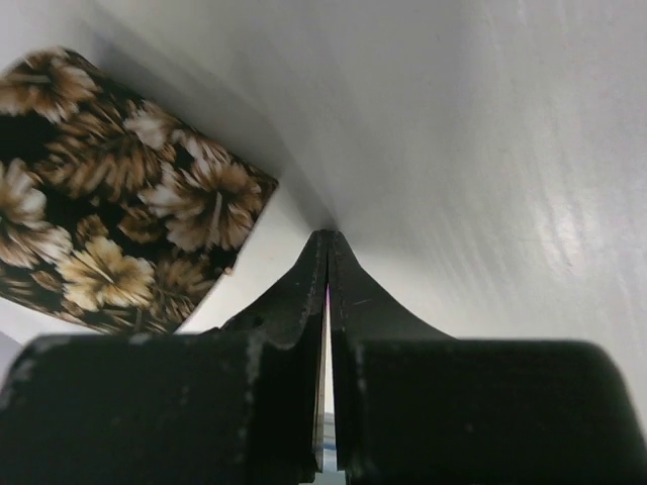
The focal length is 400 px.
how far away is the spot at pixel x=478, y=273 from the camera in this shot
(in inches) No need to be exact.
6

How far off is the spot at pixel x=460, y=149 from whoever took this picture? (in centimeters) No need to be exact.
12

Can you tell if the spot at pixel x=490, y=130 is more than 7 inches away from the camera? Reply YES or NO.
NO

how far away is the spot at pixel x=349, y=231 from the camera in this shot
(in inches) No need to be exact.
6

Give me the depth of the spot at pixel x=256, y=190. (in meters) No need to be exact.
0.13

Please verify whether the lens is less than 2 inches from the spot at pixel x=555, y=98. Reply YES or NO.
NO

